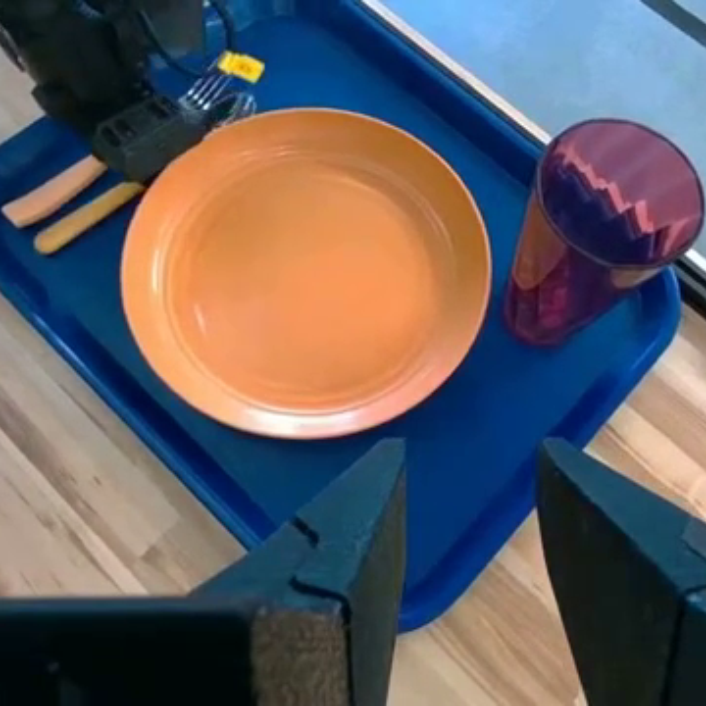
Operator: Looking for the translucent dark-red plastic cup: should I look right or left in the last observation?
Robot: Right.
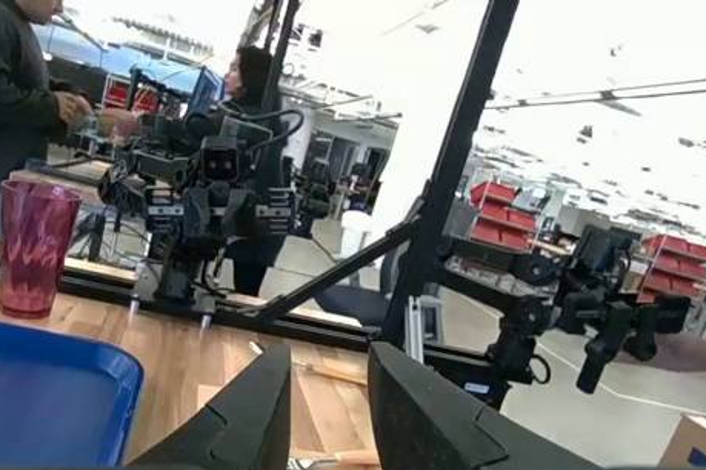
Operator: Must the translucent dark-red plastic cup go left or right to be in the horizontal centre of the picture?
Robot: Right.
